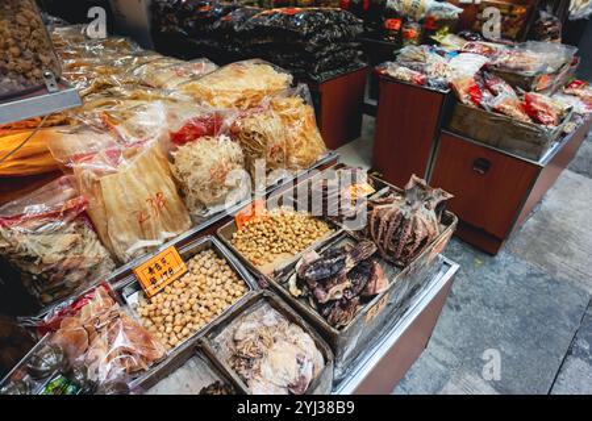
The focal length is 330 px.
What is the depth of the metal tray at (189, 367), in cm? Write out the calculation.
Opposite edges: (131, 391), (246, 390)
Actual size: about 32.8 cm
Size in pixels = sqrt((246 - 131)^2 + (391 - 390)^2) = 115 px
Distance from the camera = focal length * actual size / size in pixels = 330 * 32.8 / 115 = 94.1 cm
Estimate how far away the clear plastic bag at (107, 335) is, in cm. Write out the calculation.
Opposite edges: (83, 295), (140, 372)
Actual size: about 27.0 cm
Size in pixels = sqrt((140 - 83)^2 + (372 - 295)^2) = 96 px
Distance from the camera = focal length * actual size / size in pixels = 330 * 27.0 / 96 = 92.8 cm
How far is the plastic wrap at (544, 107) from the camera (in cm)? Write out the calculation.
Opposite edges: (522, 98), (562, 119)
Actual size: about 27.1 cm
Size in pixels = sqrt((562 - 522)^2 + (119 - 98)^2) = 45 px
Distance from the camera = focal length * actual size / size in pixels = 330 * 27.1 / 45 = 198.7 cm
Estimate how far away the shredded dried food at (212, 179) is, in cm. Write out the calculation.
Opposite edges: (176, 182), (243, 154)
Actual size: about 29.0 cm
Size in pixels = sqrt((243 - 176)^2 + (182 - 154)^2) = 73 px
Distance from the camera = focal length * actual size / size in pixels = 330 * 29.0 / 73 = 131.1 cm
